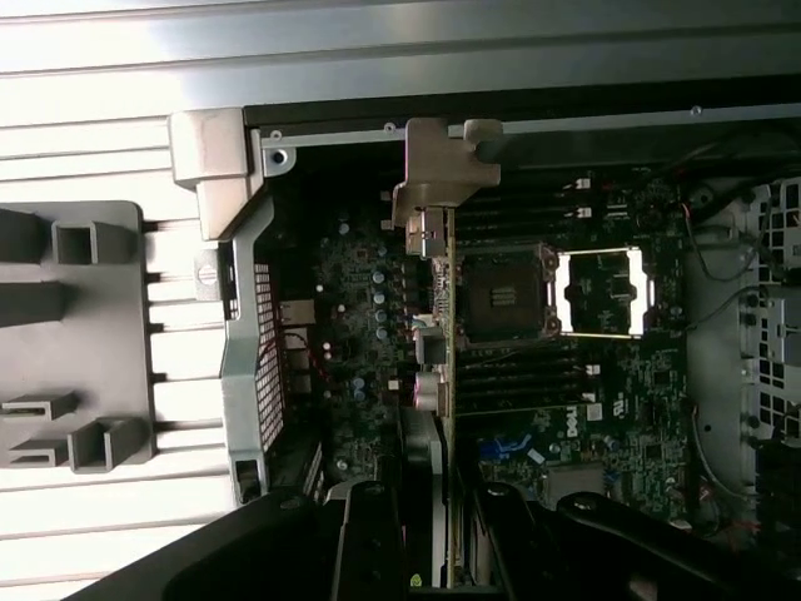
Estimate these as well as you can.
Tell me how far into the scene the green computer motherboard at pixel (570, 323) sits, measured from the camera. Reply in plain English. I'd say 361 millimetres.
